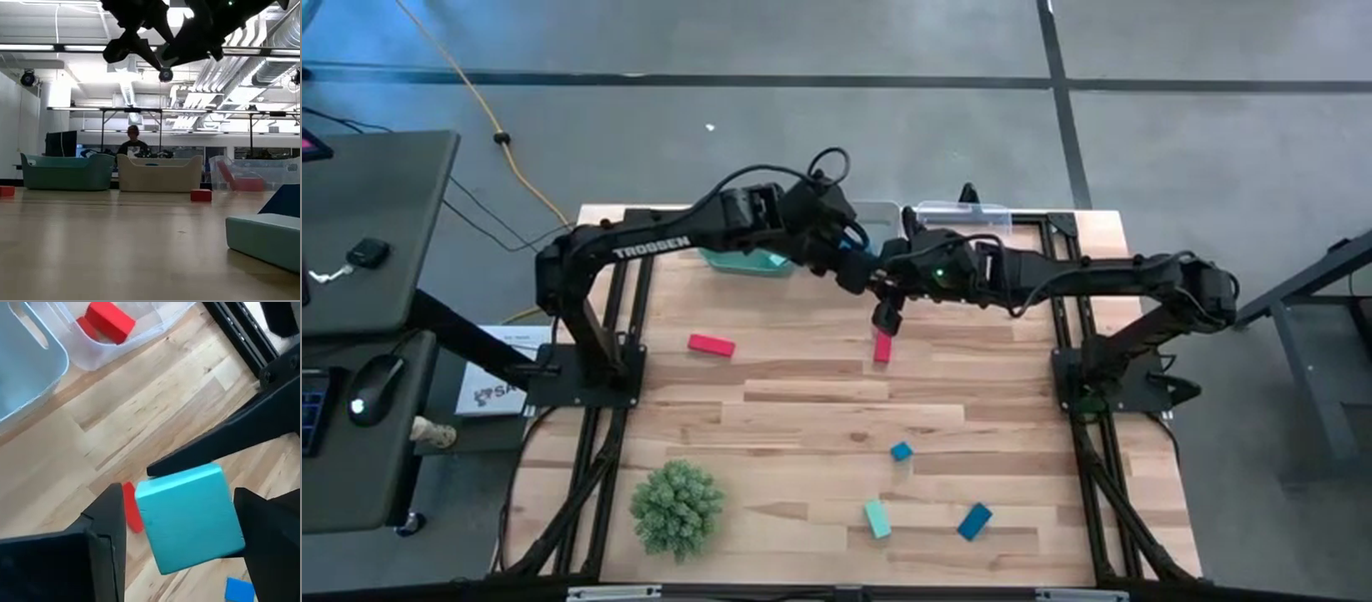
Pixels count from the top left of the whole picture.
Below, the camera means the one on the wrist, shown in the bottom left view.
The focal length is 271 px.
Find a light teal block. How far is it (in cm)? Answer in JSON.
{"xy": [189, 520], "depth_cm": 9.1}
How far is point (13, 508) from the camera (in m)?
0.287
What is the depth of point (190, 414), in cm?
42.5
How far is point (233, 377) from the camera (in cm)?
48.7
